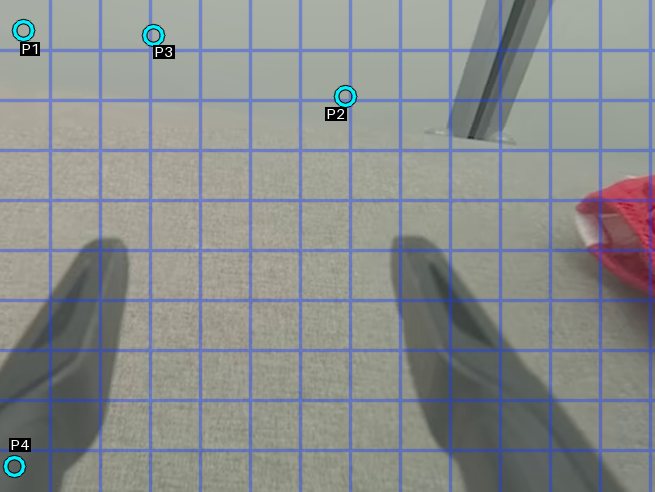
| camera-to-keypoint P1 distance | 71.2 cm |
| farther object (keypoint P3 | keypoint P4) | keypoint P3 |
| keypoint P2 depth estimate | 76.7 cm |
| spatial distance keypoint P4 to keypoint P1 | 76.6 cm |
